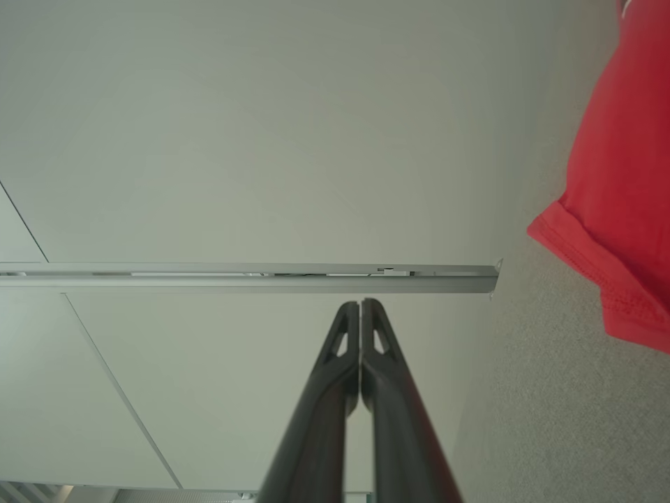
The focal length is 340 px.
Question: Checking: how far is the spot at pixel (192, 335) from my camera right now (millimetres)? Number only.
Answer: 882

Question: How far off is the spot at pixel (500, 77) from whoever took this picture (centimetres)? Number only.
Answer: 55.3

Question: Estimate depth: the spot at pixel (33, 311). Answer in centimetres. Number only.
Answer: 88.8

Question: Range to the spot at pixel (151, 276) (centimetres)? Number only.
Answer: 80.7

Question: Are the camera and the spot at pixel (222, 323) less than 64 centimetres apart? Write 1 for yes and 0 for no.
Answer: 0

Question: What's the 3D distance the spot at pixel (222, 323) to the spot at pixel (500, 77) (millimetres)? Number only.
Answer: 774

